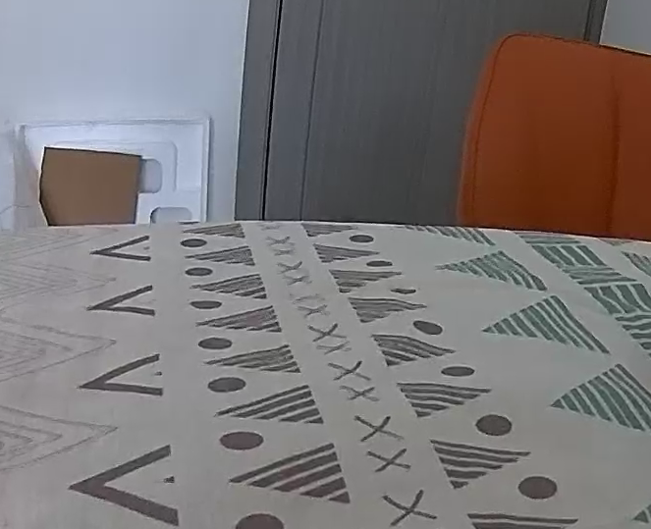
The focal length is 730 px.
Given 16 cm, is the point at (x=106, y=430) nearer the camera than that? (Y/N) N
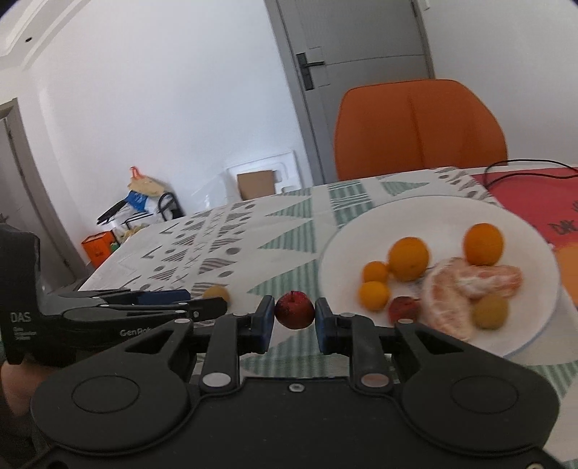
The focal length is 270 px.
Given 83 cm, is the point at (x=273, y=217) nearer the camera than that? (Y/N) Y
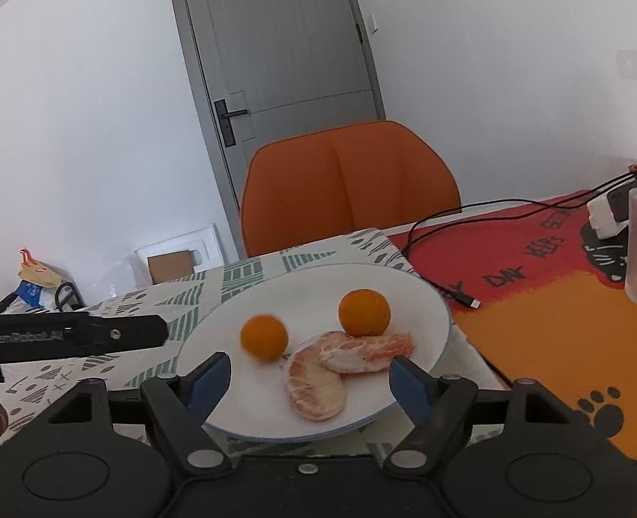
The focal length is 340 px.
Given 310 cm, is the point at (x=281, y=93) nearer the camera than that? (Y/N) Y
